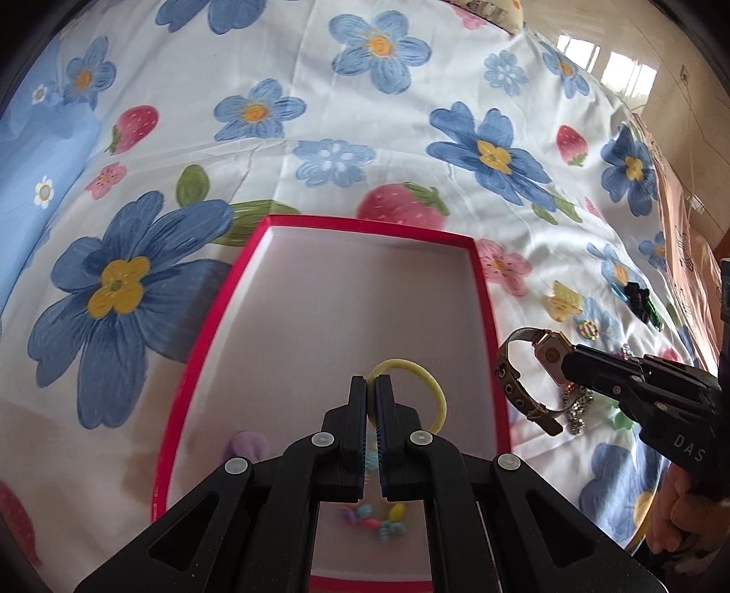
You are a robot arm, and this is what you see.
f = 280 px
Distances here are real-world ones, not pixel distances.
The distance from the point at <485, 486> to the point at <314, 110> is 19.1 inches.
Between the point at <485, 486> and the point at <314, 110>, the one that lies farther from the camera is the point at <314, 110>.
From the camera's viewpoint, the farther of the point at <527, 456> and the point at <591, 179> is the point at <591, 179>.
